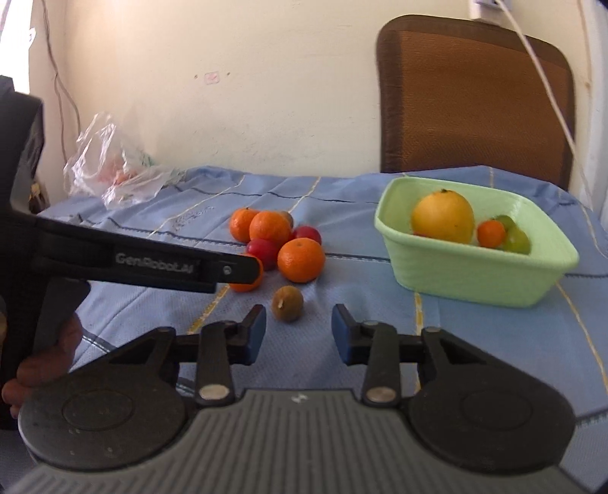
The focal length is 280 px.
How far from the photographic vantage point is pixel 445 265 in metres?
0.172

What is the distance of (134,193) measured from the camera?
14.35 inches

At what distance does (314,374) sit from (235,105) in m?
0.500

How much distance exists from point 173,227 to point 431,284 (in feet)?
0.988

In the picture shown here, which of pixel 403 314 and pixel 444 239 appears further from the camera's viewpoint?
pixel 444 239

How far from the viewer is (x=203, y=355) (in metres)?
0.072

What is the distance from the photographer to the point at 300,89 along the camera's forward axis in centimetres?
44.4

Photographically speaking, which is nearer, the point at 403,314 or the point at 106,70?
the point at 403,314

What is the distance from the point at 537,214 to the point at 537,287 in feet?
0.384

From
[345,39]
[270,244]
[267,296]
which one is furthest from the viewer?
[345,39]

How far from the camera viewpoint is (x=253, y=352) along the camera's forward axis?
9.6 centimetres

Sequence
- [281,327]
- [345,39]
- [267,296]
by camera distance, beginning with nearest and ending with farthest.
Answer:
[281,327] → [267,296] → [345,39]

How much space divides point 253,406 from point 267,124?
1.684 ft

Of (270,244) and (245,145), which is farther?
(245,145)

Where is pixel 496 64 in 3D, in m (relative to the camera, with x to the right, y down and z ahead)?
(0.314, -0.282, 0.294)

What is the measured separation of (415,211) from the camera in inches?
9.91

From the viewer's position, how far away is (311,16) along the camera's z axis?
37.0cm

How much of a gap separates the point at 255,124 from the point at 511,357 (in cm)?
52.1

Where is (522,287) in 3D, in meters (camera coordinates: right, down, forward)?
(0.162, 0.032, 0.154)

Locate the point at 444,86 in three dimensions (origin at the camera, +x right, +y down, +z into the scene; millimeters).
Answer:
(230, -245, 348)

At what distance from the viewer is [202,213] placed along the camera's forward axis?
38.5 centimetres

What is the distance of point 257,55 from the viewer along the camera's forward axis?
43.0 centimetres

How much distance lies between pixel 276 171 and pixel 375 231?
0.296m
